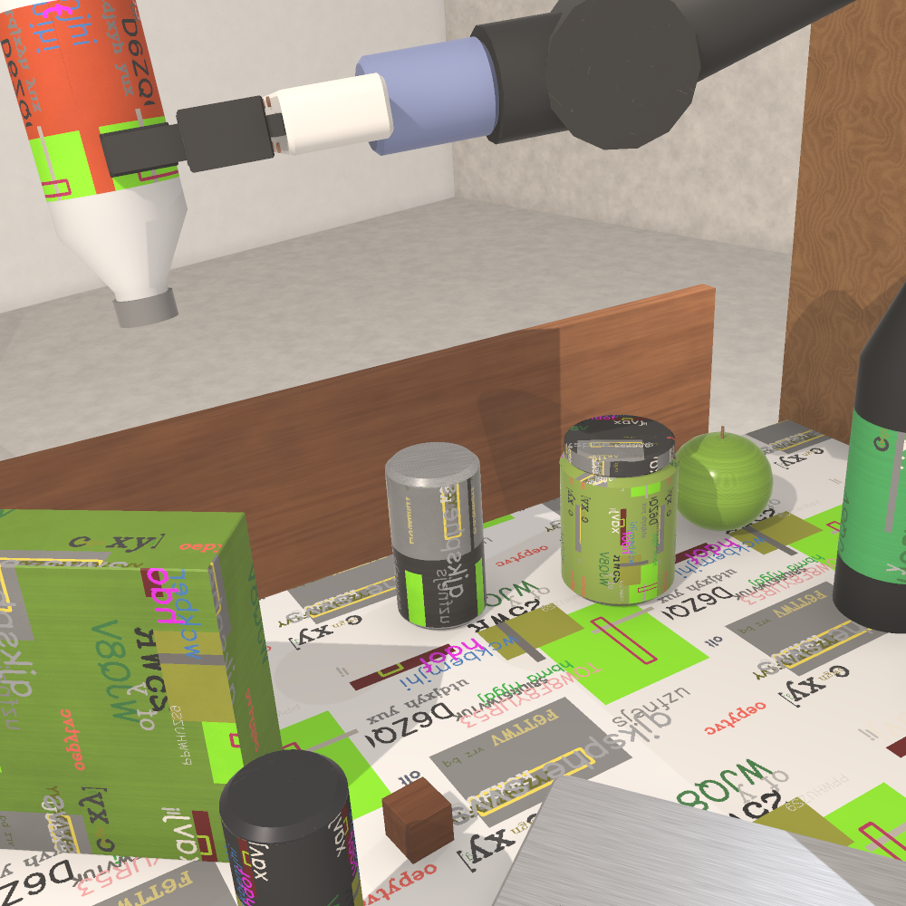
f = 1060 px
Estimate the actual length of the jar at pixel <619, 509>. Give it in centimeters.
13.9
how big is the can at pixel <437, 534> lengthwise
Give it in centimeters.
13.3
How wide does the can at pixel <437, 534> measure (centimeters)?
6.4
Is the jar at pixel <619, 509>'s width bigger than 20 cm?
no
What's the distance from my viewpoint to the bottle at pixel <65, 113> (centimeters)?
47.7
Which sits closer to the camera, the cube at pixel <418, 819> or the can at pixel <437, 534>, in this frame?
cube
